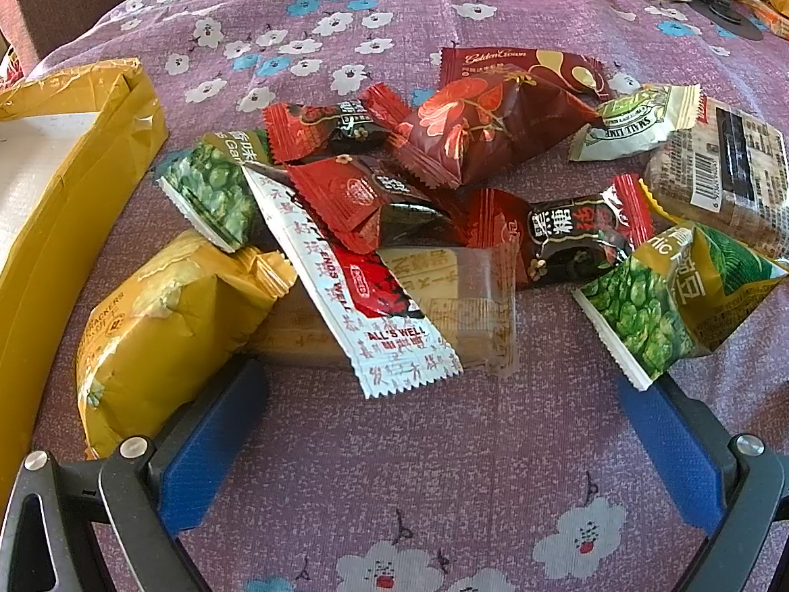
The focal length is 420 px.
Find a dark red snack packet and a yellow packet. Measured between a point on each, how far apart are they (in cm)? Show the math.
Dark red snack packet: pixel (486, 123), depth ≈ 13.2 cm
Yellow packet: pixel (156, 340), depth ≈ 7.9 cm
Gap in the image plane ≈ 10.2 cm
Depth gap = 13.2 - 7.9 = 5.3 cm
Distance = √(gap in the image plane² + depth gap²) = √(10.2² + 5.3²) = 11.5 cm
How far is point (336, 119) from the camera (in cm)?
15.3
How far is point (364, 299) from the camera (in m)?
0.094
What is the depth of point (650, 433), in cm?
8.6
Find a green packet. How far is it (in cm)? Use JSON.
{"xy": [685, 291], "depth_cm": 9.4}
